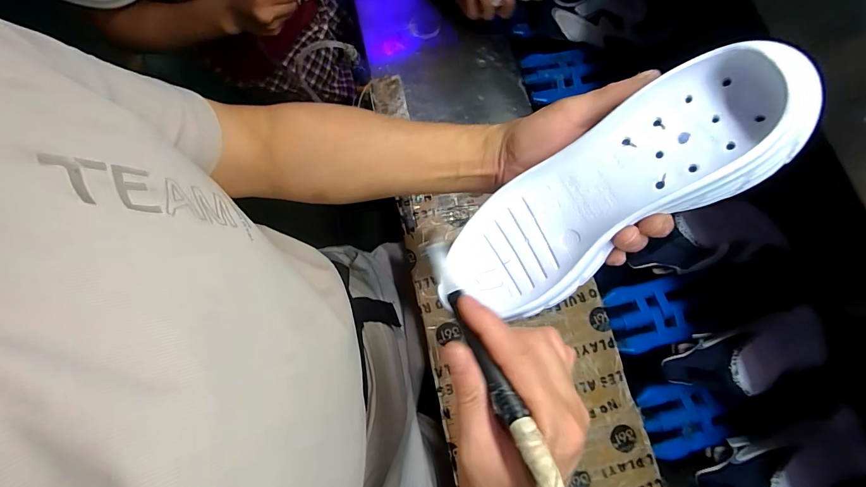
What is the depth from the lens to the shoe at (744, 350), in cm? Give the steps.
Opposite edges: (668, 380), (822, 325)
Physical size across the view ≈ 21.2 cm
Apparent size = √((822 − 668)² + (380 − 325)²) = 164 px
Focal length ≈ 380 px
Depth = focal length × physical size / apparent size = 380 × 21.2 / 164 = 49.1 cm
